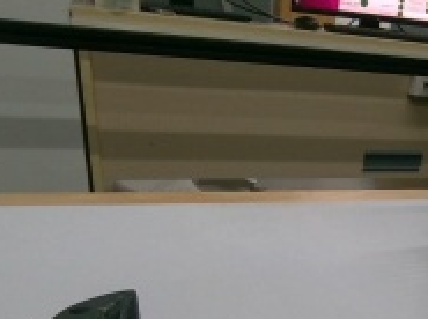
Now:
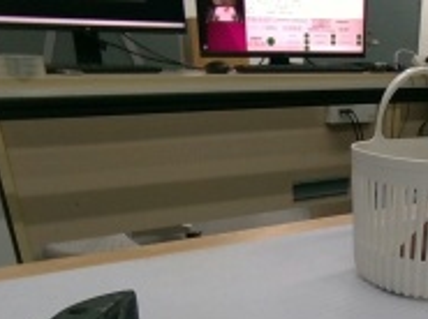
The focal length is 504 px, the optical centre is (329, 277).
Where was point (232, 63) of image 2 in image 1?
[321, 21]
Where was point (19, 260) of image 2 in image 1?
[91, 189]
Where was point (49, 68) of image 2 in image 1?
[143, 5]
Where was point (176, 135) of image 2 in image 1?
[257, 87]
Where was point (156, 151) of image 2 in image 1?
[234, 101]
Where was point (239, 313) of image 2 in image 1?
[312, 274]
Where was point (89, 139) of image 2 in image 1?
[171, 81]
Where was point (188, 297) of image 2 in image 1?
[261, 249]
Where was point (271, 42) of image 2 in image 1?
[364, 3]
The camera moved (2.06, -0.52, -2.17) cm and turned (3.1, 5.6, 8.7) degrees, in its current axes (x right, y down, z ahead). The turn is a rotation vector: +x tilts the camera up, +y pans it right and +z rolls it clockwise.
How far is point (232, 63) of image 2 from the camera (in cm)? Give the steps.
Same point in image 1: (321, 21)
Lens distortion: small
With the camera's turn undone = (321, 21) rotated by (-3.1, -5.6, -8.7) degrees = (236, 60)
Shift in x = 236 - 232 = 4 px, too small to triangulate
Depth by eye ≈ 172.3 cm
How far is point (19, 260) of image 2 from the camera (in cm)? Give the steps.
Same point in image 1: (91, 189)
Lens distortion: small
With the camera's turn undone = (91, 189) rotated by (-3.1, -5.6, -8.7) degrees = (20, 255)
Shift in y = 255 - 260 = -5 px, too small to triangulate
Depth by eye ≈ 130.3 cm
